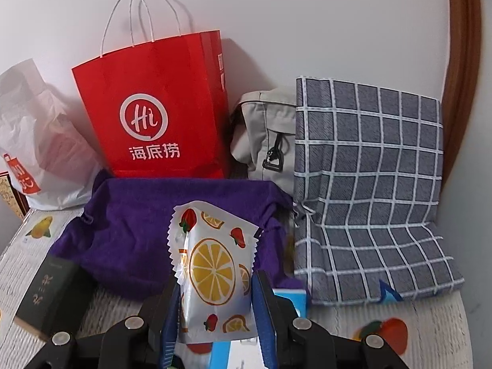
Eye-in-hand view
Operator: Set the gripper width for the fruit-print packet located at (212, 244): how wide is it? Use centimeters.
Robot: 3.6 cm
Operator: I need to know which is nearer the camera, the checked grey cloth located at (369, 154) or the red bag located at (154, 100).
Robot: the checked grey cloth
